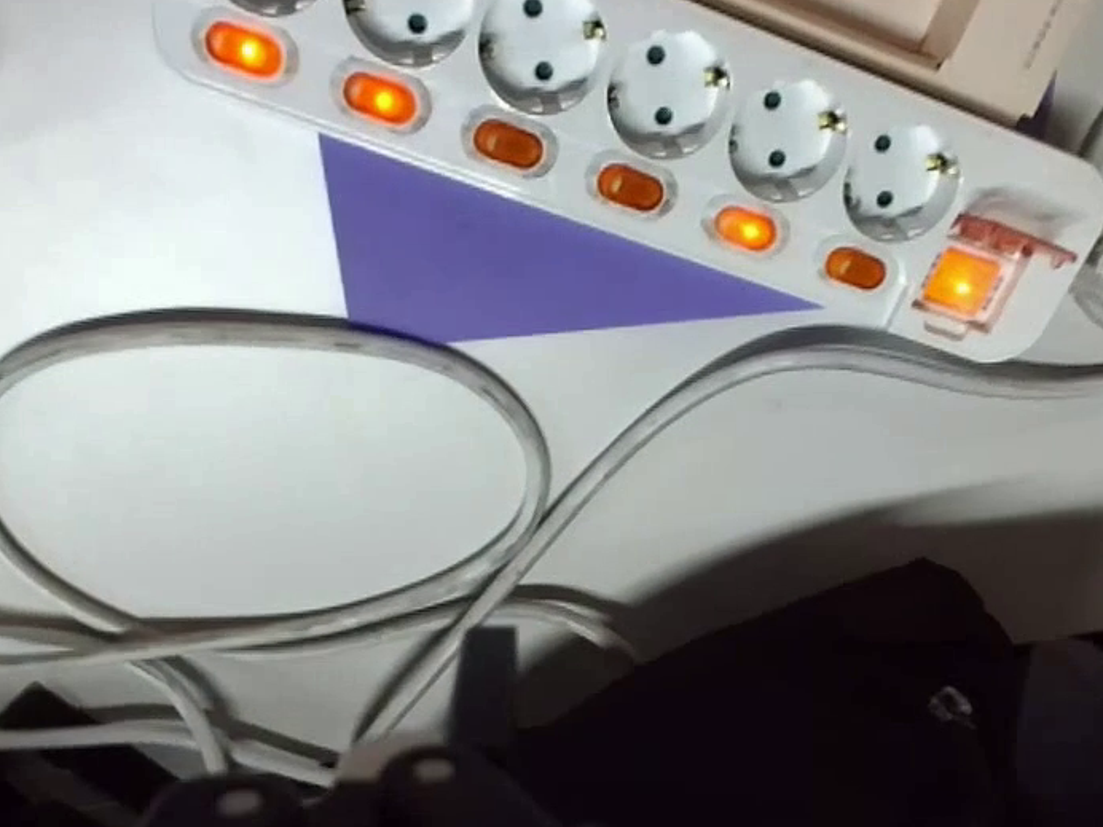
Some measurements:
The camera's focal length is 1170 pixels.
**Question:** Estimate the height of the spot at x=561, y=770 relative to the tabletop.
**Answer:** 71 mm

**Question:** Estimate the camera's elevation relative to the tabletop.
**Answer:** 429 mm

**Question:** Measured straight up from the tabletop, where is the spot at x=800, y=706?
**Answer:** 90 mm

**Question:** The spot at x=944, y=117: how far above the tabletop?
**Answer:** 43 mm

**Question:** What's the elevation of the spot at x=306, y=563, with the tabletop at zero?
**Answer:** 0 mm

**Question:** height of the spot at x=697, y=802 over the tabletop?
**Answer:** 111 mm

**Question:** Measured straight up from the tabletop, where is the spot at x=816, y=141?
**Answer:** 27 mm

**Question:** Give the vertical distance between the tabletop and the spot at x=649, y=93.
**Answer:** 27 mm

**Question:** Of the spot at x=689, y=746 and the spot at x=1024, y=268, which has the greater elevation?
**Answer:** The spot at x=689, y=746

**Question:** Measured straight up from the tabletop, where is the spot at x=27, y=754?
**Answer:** 0 mm

